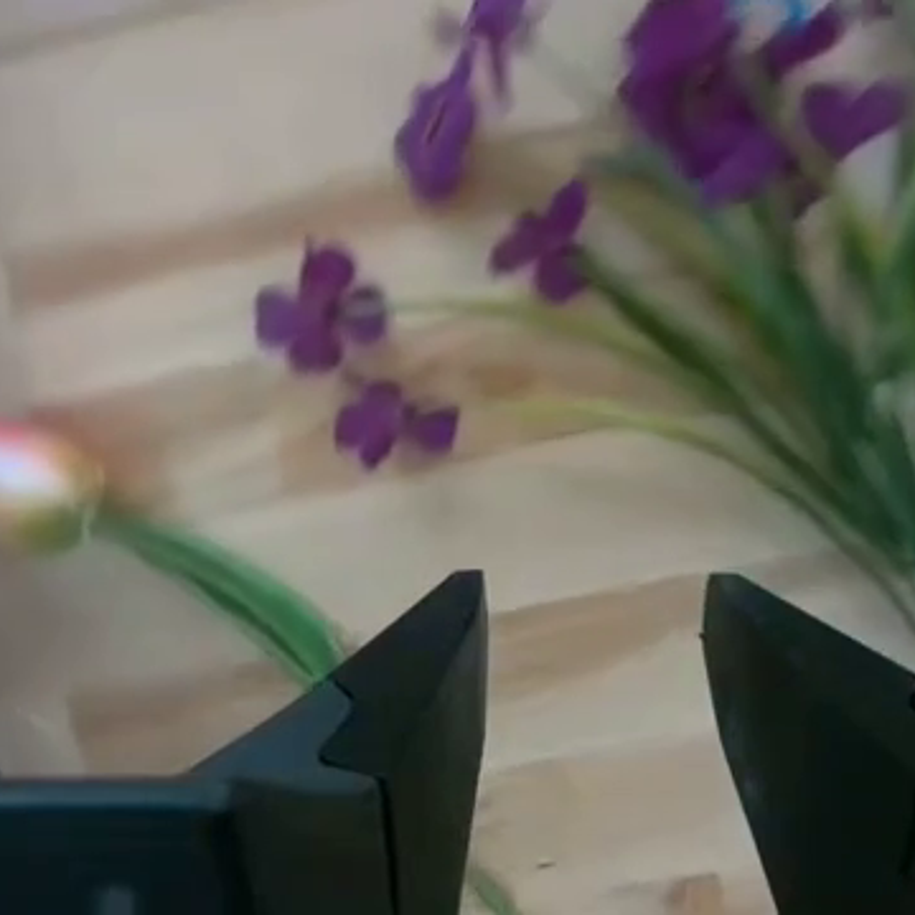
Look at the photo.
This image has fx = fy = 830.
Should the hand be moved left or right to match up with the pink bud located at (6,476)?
left
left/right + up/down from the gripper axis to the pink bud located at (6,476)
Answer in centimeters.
left 16.0, down 2.8
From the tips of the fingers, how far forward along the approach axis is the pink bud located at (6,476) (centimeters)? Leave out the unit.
12.4
